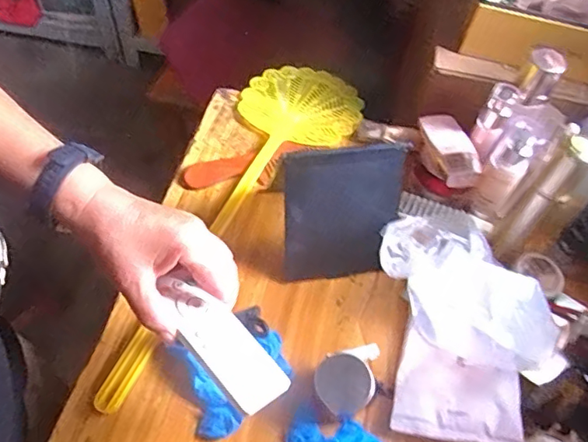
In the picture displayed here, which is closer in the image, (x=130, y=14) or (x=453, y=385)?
(x=453, y=385)

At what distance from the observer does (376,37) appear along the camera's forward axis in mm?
1428

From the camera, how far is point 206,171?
57.6 cm

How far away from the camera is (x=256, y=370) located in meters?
0.384

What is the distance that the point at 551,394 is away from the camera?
445mm

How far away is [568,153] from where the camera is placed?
1.332 feet

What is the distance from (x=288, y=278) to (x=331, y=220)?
0.245ft

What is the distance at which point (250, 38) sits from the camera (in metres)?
1.538

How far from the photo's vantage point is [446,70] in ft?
1.873

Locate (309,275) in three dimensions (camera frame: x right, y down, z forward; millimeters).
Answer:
(15, 54, 516)

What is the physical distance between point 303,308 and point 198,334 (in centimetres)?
14.4

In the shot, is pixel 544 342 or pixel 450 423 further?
pixel 450 423

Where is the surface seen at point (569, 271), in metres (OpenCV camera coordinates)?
(0.279, 0.051, 0.529)

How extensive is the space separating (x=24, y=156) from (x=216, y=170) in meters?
0.241

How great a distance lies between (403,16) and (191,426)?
4.026 ft

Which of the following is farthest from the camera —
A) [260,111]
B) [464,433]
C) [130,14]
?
[130,14]

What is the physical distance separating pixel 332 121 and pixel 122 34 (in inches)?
49.80

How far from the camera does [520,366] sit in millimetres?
417

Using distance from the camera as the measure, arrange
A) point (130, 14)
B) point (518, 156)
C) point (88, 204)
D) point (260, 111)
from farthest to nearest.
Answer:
point (130, 14)
point (260, 111)
point (518, 156)
point (88, 204)

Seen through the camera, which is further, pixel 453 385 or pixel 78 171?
pixel 453 385

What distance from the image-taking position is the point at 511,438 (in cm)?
42.9

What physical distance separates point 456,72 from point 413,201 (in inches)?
5.89

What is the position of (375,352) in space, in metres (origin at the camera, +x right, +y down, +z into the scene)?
(0.076, 0.123, 0.489)
